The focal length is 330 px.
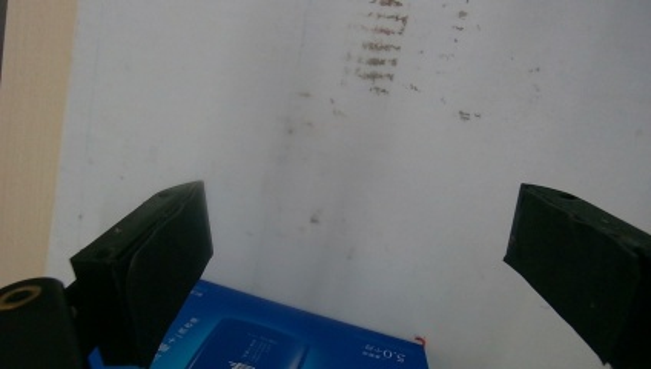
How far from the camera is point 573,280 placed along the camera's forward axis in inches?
2.75

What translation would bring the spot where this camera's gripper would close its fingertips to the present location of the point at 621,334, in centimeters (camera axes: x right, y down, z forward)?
(4.4, 2.0, -5.4)

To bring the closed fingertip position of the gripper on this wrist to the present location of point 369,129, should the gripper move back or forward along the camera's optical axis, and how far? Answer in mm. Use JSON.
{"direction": "forward", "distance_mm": 152}

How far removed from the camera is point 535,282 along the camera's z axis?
8.2 centimetres

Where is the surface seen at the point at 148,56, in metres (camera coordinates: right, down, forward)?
(-0.152, -0.110, 0.284)

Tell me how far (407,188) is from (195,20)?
0.222 metres

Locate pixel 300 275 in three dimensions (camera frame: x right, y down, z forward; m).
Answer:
(-0.022, 0.078, 0.285)

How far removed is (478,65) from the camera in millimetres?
250

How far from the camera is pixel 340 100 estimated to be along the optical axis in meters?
0.266

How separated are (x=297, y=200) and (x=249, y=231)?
50 millimetres

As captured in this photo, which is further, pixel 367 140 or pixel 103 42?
pixel 103 42

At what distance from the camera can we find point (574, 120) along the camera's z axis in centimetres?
24.5

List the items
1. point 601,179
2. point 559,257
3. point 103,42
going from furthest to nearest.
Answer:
point 103,42 → point 601,179 → point 559,257

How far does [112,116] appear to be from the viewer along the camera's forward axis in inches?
11.56

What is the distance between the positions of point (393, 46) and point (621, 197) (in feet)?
0.670

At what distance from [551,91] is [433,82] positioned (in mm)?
86

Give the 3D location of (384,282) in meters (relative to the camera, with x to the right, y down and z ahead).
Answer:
(0.049, 0.080, 0.276)

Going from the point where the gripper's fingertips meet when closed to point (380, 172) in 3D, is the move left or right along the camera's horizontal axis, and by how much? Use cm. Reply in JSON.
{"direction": "right", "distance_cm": 3.4}

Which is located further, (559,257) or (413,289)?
(413,289)

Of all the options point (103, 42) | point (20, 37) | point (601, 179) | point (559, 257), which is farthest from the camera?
point (20, 37)

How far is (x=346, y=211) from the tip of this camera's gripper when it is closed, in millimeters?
161

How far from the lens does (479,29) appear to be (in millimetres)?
247

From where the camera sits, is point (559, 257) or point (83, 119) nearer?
point (559, 257)

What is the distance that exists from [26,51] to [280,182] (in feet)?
0.900

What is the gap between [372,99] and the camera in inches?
10.33

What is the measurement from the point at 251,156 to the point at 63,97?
185 millimetres

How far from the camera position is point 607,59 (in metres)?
0.239
